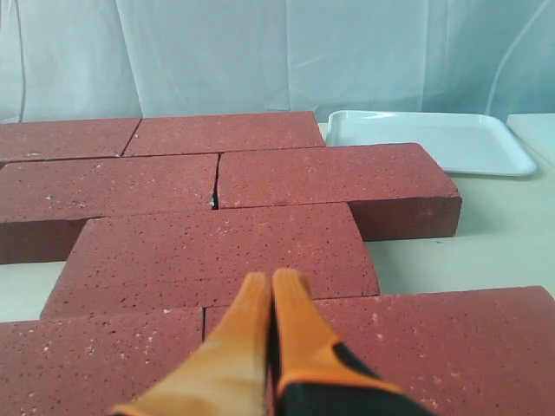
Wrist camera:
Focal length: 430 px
**How far apart are the point at (270, 228) and the point at (453, 326) in real space, point to point?**
6.3 inches

**Quick check: how far is the point at (68, 22) from the point at (253, 188)?**
17.8 inches

**Tell me the distance from the camera to the point at (229, 269).**
12.8 inches

**Out of the point at (462, 159) and the point at (270, 228), which is closer in?**
the point at (270, 228)

**Distance from camera to the point at (68, 22) minus distance to the point at (76, 276): what is it?**
13.2 inches

**At what distance from the camera does the point at (253, 188) appear?**
16.9 inches

**Distance between the point at (76, 276) and the point at (229, 269) please**
4.5 inches

**Estimate depth: the point at (453, 326).**
10.9 inches

